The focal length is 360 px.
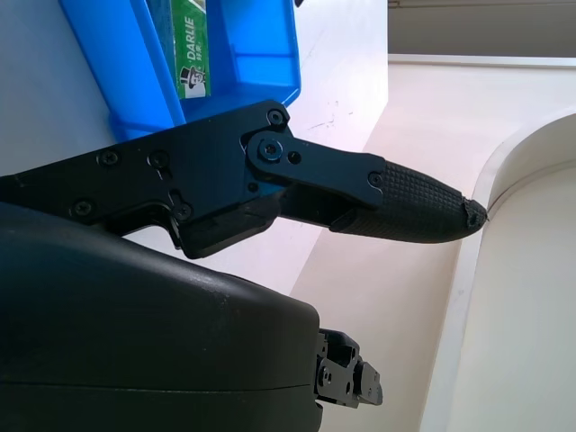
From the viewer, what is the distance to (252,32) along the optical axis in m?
0.320

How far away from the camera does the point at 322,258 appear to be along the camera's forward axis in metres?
0.938

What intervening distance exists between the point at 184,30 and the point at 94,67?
6.7cm

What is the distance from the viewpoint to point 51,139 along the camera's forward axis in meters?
0.215

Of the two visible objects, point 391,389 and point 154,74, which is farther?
point 391,389

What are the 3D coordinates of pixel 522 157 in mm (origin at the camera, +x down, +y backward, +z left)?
(-148, -881, -571)

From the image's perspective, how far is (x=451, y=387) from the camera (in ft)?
2.048

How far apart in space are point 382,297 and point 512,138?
1.624 feet

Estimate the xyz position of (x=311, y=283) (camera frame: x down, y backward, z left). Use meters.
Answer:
(0.171, -0.915, -0.042)

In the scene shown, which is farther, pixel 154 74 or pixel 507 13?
pixel 507 13

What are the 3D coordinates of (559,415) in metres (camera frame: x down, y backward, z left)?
(0.367, -0.650, -0.488)

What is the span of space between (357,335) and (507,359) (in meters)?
0.308

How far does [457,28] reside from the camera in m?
1.175

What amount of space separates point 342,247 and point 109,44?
31.08 inches

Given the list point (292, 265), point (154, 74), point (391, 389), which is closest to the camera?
point (154, 74)

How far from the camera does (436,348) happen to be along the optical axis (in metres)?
0.680

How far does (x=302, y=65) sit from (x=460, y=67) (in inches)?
33.06

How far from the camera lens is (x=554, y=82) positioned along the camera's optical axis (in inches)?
36.57

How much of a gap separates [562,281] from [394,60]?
2.805 ft

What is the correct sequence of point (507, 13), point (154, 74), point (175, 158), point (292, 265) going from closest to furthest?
point (175, 158) < point (154, 74) < point (292, 265) < point (507, 13)

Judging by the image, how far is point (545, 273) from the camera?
2.595 feet

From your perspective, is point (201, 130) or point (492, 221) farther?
point (492, 221)

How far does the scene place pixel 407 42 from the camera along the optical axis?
49.91 inches
